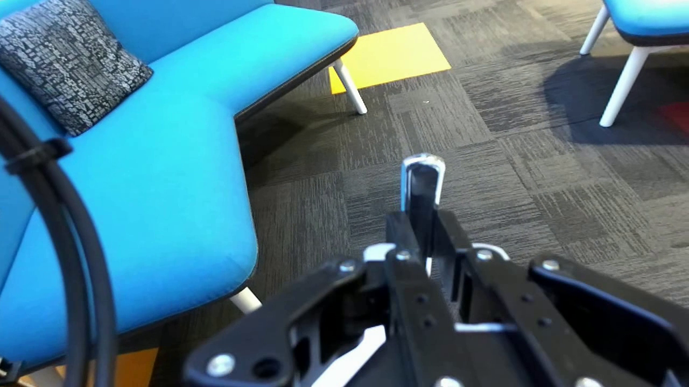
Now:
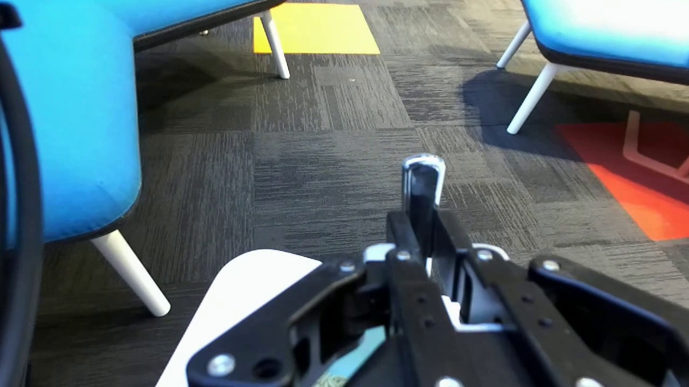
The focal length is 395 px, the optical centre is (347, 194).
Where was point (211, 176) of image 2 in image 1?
[310, 218]
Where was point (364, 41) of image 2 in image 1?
[433, 59]
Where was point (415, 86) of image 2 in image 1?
[491, 95]
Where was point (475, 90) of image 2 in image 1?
[557, 85]
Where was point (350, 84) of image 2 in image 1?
[425, 106]
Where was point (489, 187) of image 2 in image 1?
[585, 190]
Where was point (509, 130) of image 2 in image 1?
[602, 123]
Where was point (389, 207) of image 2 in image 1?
[478, 226]
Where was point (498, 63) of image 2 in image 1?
[581, 50]
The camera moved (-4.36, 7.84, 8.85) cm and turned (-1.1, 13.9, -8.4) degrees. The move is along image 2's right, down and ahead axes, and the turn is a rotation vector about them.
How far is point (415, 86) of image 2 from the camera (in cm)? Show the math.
Same point in image 1: (491, 95)
Lens distortion: small
Without the rotation = (491, 95) rotated by (1.1, -13.9, 8.4) degrees = (403, 107)
Disparity in y = 107 - 86 = 21 px
Pixels from centre = 107 - 194 = -87 px
Depth = (focal length * move down - pixels from centre * move ahead) / disparity = (395 * 7.84 - (-87) * 8.85) / 21 = (3096.8 - (-769.95)) / 21 = 3866.75 / 21 = 184.1 cm
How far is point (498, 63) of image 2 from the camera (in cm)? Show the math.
Same point in image 1: (581, 50)
Lens distortion: small
Without the rotation = (581, 50) rotated by (1.1, -13.9, 8.4) degrees = (483, 83)
Disparity in y = 83 - 63 = 20 px
Pixels from centre = 83 - 194 = -111 px
Depth = (focal length * move down - pixels from centre * move ahead) / disparity = (395 * 7.84 - (-111) * 8.85) / 20 = (3096.8 - (-982.35)) / 20 = 4079.15 / 20 = 204.0 cm
